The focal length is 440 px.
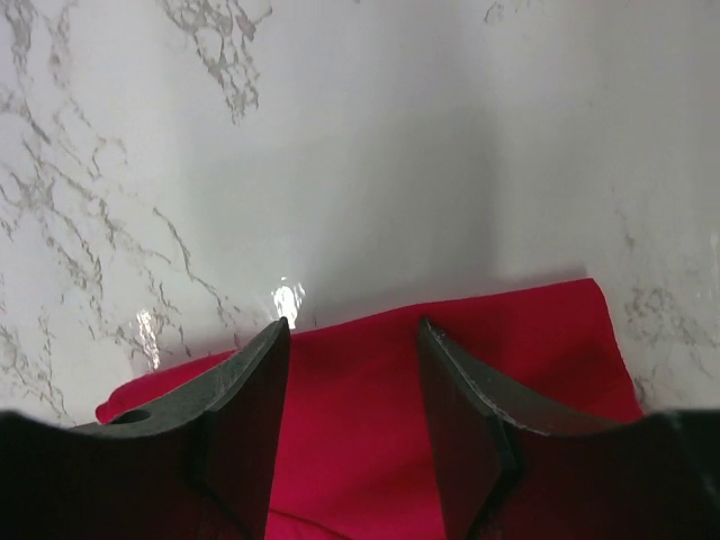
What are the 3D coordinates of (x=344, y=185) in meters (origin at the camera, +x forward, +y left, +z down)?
(0.151, 0.005, -0.029)

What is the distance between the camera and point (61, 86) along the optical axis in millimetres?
163

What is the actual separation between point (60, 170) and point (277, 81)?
0.307ft

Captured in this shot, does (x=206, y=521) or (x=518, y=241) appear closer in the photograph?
(x=206, y=521)

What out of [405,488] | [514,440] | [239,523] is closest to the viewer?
[514,440]

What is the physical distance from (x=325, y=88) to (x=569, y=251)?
96 mm

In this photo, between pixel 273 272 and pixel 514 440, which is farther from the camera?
pixel 273 272

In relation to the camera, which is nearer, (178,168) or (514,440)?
(514,440)

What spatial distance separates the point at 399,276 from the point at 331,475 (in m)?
0.079

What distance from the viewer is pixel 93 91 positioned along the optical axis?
0.528ft

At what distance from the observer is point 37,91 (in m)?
0.165

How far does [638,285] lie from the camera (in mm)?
139

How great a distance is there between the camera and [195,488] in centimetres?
6.5

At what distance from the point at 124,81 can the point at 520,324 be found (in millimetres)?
163

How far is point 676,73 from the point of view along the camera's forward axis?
0.422 ft

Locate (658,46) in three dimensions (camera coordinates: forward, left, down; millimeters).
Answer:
(128, -89, -66)

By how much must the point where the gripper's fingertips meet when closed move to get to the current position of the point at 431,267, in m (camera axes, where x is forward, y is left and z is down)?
(0.001, -0.027, -0.022)

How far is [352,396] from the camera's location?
158mm

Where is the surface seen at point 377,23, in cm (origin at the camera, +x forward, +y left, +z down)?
(14.0, -0.6, -8.0)

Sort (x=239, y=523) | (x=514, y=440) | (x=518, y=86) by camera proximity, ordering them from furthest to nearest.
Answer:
1. (x=518, y=86)
2. (x=239, y=523)
3. (x=514, y=440)

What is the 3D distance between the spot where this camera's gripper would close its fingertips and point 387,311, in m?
0.015

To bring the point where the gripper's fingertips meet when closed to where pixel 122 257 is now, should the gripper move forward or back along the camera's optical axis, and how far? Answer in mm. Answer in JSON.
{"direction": "forward", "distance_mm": 21}

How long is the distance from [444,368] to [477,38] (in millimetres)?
102

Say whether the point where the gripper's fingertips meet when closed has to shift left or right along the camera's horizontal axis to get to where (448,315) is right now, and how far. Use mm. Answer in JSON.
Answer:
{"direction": "right", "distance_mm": 32}

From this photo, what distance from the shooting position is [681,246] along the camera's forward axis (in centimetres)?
13.6

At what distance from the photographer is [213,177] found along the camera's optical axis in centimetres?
15.8
